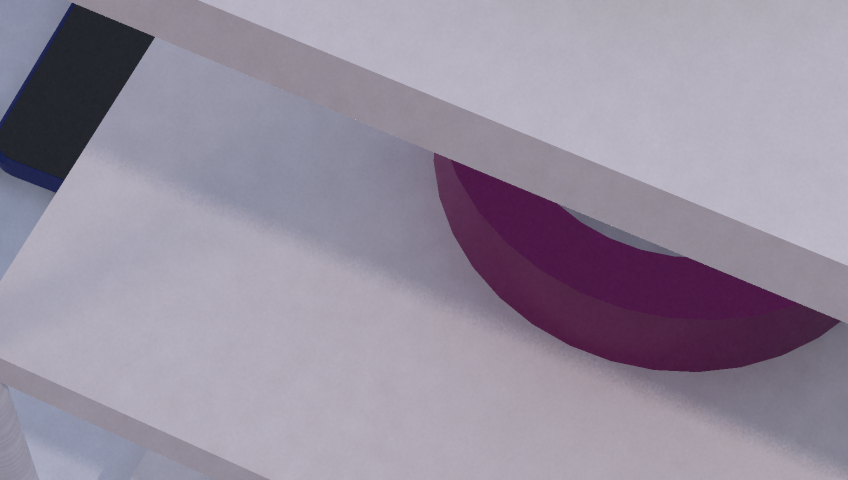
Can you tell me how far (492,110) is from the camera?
28.6cm

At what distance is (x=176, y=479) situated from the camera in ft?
2.004

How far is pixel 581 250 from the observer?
435mm

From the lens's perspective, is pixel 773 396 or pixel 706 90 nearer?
pixel 706 90

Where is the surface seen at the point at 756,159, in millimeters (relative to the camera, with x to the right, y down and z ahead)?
(43, -10, 283)

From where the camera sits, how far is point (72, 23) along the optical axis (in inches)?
27.13

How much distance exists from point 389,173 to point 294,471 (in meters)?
0.071

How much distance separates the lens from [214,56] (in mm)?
304

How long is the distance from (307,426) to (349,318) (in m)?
0.026

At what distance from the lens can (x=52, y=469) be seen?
24.66 inches

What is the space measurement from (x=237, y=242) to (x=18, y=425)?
6.9 cm

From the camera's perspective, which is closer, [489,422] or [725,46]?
[725,46]

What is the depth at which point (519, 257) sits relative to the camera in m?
0.436

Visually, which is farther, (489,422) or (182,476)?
(182,476)

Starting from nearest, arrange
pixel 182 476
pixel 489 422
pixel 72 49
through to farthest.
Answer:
pixel 489 422 → pixel 182 476 → pixel 72 49

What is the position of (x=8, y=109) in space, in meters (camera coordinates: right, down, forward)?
(-0.128, -0.040, 0.675)

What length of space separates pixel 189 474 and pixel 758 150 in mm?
354

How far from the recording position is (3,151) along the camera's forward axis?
26.23 inches

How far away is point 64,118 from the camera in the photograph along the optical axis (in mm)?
673

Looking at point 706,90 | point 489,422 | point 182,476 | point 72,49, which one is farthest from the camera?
point 72,49

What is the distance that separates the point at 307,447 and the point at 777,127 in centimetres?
17.8

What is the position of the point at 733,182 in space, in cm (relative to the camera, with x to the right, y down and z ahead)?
(4.0, -0.7, 28.1)

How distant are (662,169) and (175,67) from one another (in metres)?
0.219
